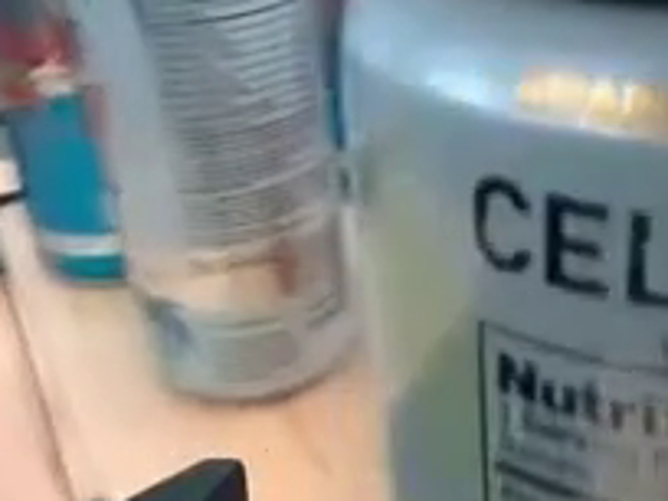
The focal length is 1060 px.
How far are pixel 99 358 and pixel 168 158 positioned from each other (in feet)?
0.283

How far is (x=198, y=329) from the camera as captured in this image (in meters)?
0.274

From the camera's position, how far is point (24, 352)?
60.3 centimetres

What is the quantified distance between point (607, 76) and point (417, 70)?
13mm

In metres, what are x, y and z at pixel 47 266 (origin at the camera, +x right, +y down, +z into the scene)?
(-0.090, 0.006, 0.362)

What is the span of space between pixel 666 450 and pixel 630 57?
0.081ft

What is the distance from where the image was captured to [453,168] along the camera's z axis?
65mm

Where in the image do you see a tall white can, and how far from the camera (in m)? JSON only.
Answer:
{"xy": [185, 83], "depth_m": 0.243}

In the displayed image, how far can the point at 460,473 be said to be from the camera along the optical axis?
75 millimetres

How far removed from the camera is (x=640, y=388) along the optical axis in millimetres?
63

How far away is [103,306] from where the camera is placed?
341mm

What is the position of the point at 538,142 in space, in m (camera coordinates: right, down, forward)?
(0.012, -0.006, 0.060)

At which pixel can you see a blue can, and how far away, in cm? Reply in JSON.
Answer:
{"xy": [40, 47], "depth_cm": 31.4}

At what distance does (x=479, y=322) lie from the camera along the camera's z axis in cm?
6.8

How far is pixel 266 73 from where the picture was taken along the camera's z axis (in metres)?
0.247
